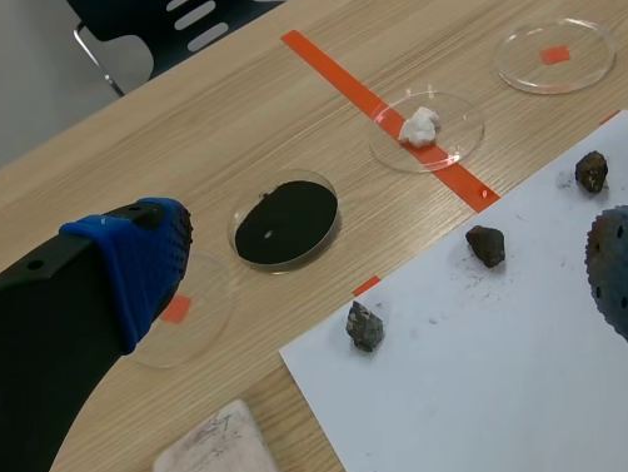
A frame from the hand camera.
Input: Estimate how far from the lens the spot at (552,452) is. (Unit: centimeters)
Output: Maybe 24.0 centimeters.
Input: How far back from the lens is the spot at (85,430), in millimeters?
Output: That's 327 millimeters.
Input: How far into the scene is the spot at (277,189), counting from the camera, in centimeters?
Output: About 39.6 centimeters from the camera.
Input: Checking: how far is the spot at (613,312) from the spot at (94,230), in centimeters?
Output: ~10.0 centimeters
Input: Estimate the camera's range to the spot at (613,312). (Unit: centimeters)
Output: The spot at (613,312) sits about 9.5 centimeters away.
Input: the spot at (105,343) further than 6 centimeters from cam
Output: yep
